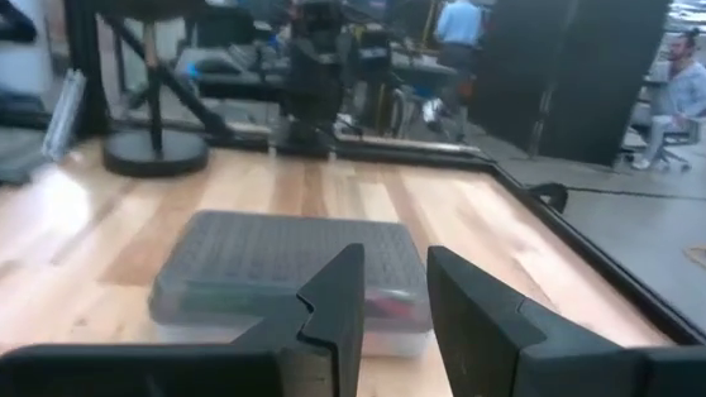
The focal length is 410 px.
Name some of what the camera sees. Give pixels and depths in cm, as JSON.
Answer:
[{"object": "box", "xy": [394, 269], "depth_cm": 33.4}]

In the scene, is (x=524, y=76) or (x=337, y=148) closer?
(x=337, y=148)

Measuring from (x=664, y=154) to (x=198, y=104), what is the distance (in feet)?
16.846

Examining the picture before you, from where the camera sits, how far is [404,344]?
32.0cm

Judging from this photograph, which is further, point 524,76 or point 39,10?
point 524,76

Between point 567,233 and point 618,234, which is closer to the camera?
point 567,233

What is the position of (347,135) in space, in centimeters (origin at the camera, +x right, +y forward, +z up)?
(-1.1, 83.2, 12.7)

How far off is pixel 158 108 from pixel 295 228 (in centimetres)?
37.1

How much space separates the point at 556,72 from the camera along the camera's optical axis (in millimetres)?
3632

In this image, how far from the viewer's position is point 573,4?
11.200ft

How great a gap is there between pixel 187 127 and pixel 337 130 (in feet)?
0.925

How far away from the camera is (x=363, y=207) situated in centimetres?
58.7

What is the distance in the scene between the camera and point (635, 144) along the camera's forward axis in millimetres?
4237

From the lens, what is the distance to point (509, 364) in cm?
6.2

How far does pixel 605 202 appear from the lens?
3.304 m

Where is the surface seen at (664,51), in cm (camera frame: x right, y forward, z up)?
(295.3, 379.5, 139.6)

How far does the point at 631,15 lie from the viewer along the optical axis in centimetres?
339.0

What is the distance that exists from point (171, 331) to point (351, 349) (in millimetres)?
274
